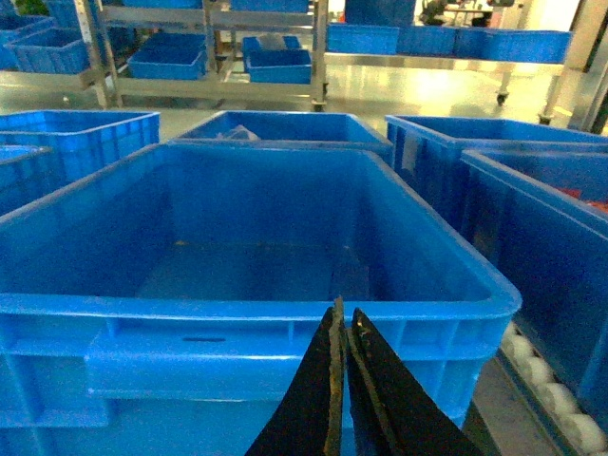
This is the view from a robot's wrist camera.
Between pixel [115, 132] and pixel [467, 194], which is at greater depth?

pixel [115, 132]

Quick one: depth of pixel [94, 415] in cm? No need to be exact.

20

Find the depth of pixel [241, 291]. In cm, please. No need to be exact.

49

Compared with pixel [405, 245], is pixel [20, 403] closer to the camera? Reply YES or NO.

YES

